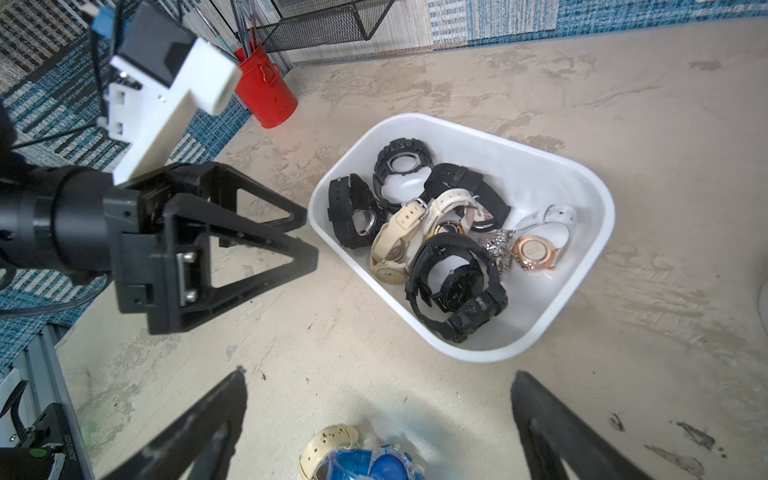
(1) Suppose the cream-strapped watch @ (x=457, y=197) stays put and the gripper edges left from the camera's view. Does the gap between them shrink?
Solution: no
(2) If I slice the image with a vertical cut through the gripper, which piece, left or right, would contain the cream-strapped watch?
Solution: right
